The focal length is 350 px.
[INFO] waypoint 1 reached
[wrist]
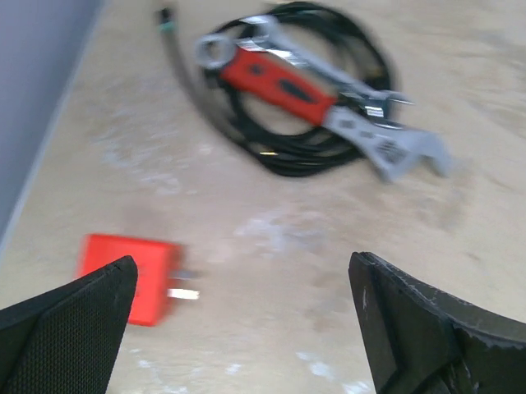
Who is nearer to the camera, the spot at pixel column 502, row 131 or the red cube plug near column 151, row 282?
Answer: In the depth comparison of the spot at pixel column 502, row 131 and the red cube plug near column 151, row 282, the closer one is the red cube plug near column 151, row 282.
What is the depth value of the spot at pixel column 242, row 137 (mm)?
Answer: The camera sees the spot at pixel column 242, row 137 at a depth of 318 mm.
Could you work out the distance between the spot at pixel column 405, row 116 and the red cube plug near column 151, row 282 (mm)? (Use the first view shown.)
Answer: The direct distance between the spot at pixel column 405, row 116 and the red cube plug near column 151, row 282 works out to 277 mm.
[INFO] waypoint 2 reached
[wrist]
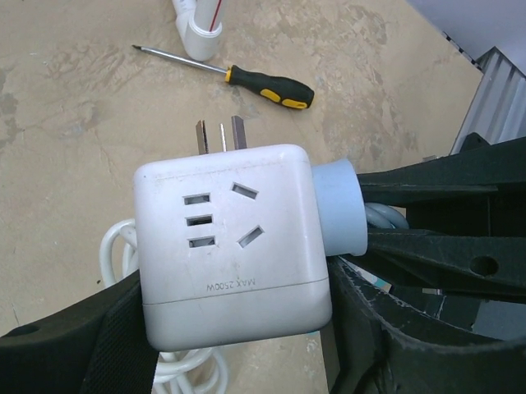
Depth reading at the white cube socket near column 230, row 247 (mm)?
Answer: The camera is separated from the white cube socket near column 230, row 247 by 102 mm.
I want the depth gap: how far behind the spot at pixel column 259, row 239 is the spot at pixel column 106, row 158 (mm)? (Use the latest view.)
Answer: Behind the spot at pixel column 259, row 239, at a greater camera distance, sits the spot at pixel column 106, row 158, by 222 mm.
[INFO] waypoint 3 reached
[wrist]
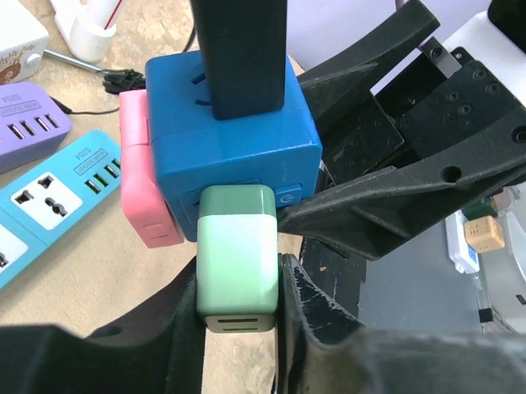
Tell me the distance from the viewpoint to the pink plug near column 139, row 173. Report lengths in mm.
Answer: The pink plug near column 139, row 173 sits 128 mm from the camera.
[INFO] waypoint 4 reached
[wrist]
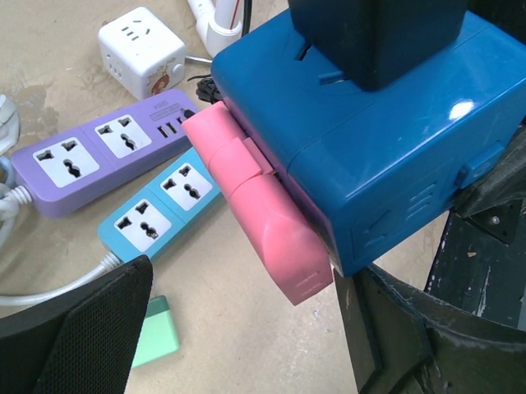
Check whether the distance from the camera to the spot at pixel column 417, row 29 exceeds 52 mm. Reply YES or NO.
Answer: YES
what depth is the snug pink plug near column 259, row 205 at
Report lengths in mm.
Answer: The estimated depth of the snug pink plug near column 259, row 205 from the camera is 90 mm.
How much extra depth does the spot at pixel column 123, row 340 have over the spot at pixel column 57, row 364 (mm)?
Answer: With the spot at pixel column 57, row 364 set to zero depth, the spot at pixel column 123, row 340 sits at 38 mm.
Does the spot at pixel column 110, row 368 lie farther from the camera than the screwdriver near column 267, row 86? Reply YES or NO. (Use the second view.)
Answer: NO
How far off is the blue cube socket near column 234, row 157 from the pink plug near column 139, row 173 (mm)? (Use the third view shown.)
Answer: The blue cube socket near column 234, row 157 lies at a distance from the pink plug near column 139, row 173 of about 37 mm.
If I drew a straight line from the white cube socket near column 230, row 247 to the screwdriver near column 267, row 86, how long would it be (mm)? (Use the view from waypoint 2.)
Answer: A straight line from the white cube socket near column 230, row 247 to the screwdriver near column 267, row 86 would be 312 mm long.
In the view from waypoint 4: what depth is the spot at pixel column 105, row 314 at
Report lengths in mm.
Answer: The estimated depth of the spot at pixel column 105, row 314 from the camera is 96 mm.
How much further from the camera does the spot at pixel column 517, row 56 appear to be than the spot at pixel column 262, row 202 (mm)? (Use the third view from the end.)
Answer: Along the optical axis, the spot at pixel column 517, row 56 lies beyond the spot at pixel column 262, row 202 by 466 mm.
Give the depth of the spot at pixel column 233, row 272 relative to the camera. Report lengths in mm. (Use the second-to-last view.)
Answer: The estimated depth of the spot at pixel column 233, row 272 from the camera is 115 mm.
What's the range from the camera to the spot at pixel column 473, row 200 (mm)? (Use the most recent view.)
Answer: As far as I can tell, the spot at pixel column 473, row 200 is 102 mm from the camera.
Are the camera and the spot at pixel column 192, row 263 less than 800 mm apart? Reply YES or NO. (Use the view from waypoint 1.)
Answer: YES
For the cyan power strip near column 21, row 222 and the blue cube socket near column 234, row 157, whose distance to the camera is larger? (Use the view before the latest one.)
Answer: In terms of distance to the camera, between the cyan power strip near column 21, row 222 and the blue cube socket near column 234, row 157 the larger belongs to the cyan power strip.
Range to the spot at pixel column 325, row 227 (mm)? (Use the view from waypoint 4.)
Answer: The camera's distance to the spot at pixel column 325, row 227 comes out to 82 mm.
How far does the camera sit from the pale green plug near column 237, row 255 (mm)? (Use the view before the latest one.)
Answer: The estimated depth of the pale green plug near column 237, row 255 from the camera is 117 mm.
